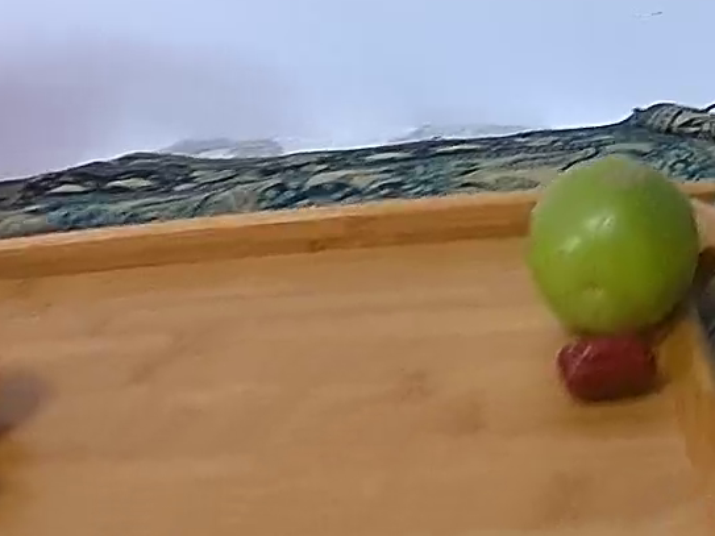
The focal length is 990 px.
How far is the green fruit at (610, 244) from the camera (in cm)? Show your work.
Actual size: about 5.6 cm
Edge pixels: (528, 244), (699, 244)
Size in pixels = 699 - 528 = 171 px
Depth = focal length * actual size / size in pixels = 990 * 5.6 / 171 = 32.4 cm
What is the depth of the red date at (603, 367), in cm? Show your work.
Actual size: about 3.0 cm
Edge pixels: (558, 373), (655, 361)
Size in pixels = sqrt((655 - 558)^2 + (373 - 361)^2) = 98 px
Depth = focal length * actual size / size in pixels = 990 * 3.0 / 98 = 30.3 cm
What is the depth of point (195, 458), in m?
0.29
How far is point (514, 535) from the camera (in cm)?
24.8
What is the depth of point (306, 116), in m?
0.72
